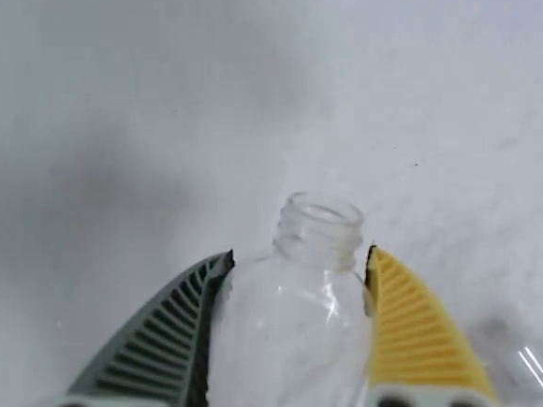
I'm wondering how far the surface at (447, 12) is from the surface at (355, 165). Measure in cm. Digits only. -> 7.5
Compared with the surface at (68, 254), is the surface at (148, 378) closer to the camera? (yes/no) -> yes
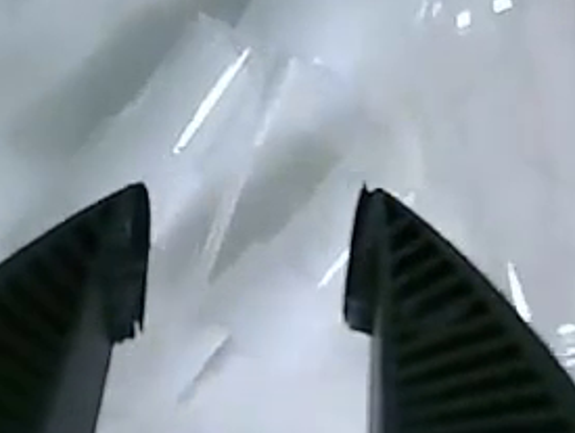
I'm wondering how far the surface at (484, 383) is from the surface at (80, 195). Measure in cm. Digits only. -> 10.5
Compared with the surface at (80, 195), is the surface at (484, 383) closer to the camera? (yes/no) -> yes
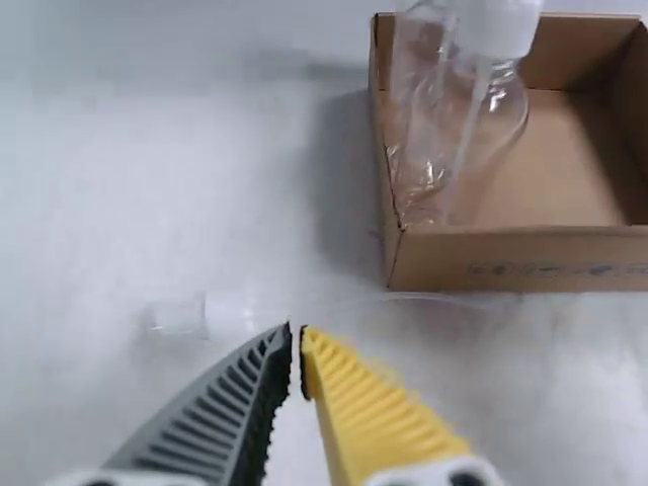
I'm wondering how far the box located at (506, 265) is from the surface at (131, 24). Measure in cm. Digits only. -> 30.1
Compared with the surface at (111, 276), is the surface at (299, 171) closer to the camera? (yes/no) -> no
